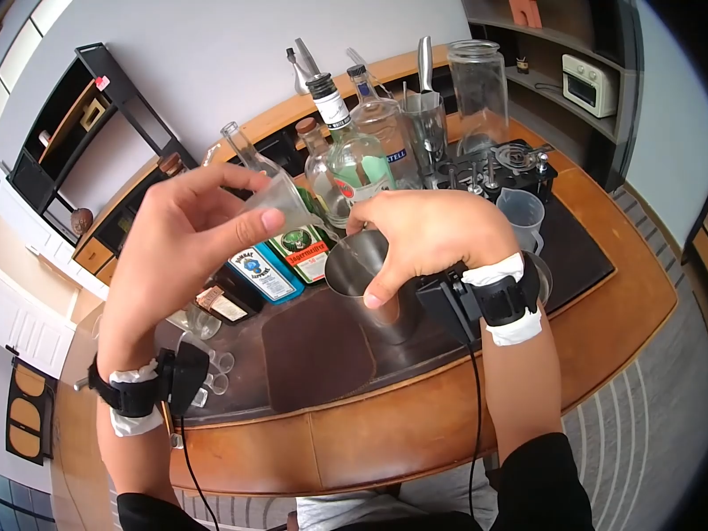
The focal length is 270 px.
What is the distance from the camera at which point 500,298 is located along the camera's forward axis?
0.544 ft

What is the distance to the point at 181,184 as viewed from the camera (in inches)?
5.42

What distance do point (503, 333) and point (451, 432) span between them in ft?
0.605

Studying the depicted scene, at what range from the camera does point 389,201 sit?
8.06 inches

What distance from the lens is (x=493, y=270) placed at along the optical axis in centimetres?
16.4

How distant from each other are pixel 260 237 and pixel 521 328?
0.193 m

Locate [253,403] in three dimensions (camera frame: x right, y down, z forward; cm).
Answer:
(-16.2, 22.8, 38.4)

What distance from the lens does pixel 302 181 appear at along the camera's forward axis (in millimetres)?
487

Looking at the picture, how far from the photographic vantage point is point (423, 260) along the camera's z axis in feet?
0.617

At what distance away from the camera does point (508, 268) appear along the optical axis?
0.519 ft

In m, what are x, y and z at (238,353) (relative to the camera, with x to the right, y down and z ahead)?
(-0.212, 0.163, 0.454)

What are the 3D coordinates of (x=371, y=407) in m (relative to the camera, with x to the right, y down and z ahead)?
(0.027, 0.189, 0.330)

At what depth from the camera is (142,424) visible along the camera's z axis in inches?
5.20

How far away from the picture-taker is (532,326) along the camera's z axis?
0.540ft

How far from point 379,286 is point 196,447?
45.7 centimetres
